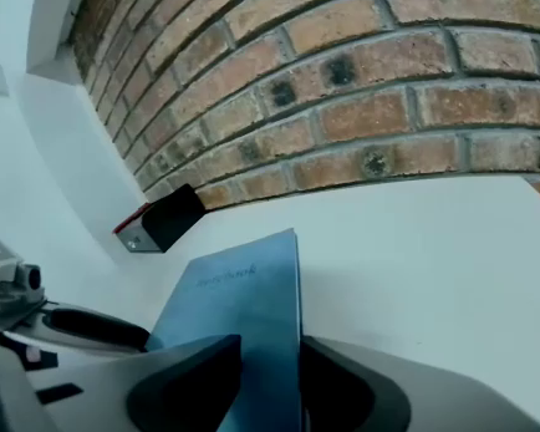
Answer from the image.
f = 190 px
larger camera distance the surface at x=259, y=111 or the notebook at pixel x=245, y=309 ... The surface at x=259, y=111.
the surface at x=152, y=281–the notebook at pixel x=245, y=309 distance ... 8.6 inches.
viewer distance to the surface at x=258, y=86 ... 9.5 inches.
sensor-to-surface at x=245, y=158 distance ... 12.4 inches.
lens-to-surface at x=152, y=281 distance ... 10.1 inches.
